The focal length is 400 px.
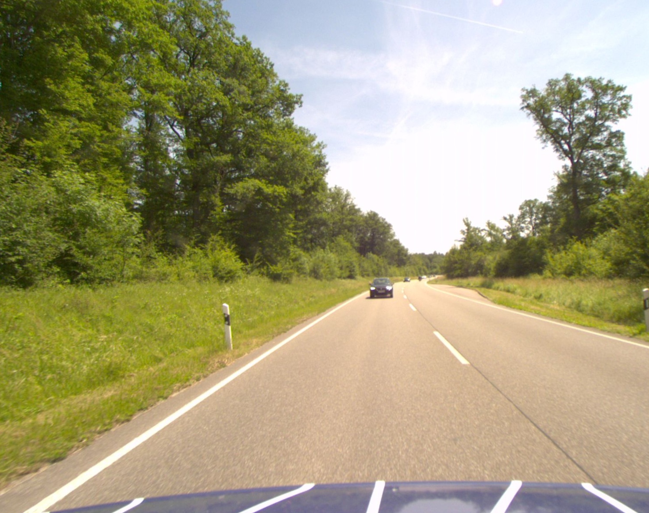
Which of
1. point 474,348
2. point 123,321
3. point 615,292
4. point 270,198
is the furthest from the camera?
point 270,198

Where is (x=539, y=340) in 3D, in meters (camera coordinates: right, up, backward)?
(5.23, -2.01, -8.96)

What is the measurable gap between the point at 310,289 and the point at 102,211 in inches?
946

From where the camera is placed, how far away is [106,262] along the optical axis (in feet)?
52.6

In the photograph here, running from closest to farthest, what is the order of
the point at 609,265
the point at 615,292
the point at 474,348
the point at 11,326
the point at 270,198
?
the point at 474,348, the point at 11,326, the point at 615,292, the point at 609,265, the point at 270,198

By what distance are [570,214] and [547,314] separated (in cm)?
4983

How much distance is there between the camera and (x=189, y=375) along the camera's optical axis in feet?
24.8

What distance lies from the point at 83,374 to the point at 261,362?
3.01m

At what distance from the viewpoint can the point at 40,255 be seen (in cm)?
1343

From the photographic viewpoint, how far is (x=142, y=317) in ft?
44.3

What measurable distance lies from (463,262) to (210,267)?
6190 centimetres

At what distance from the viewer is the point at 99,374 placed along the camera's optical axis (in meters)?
7.19

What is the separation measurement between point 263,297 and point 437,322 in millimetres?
12537

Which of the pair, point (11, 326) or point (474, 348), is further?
point (11, 326)

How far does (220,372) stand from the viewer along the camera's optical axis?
7.60 meters

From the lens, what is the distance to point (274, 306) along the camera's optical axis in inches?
888

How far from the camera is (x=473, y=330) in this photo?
11117mm

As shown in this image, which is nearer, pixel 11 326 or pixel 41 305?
pixel 11 326

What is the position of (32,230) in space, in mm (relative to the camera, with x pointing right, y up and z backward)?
(-7951, 671, -12639)

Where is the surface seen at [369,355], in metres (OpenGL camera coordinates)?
(1.02, -2.12, -8.46)

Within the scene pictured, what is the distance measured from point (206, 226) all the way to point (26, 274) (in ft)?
90.4

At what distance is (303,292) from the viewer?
32.6 meters

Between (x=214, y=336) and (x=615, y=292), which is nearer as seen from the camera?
(x=214, y=336)
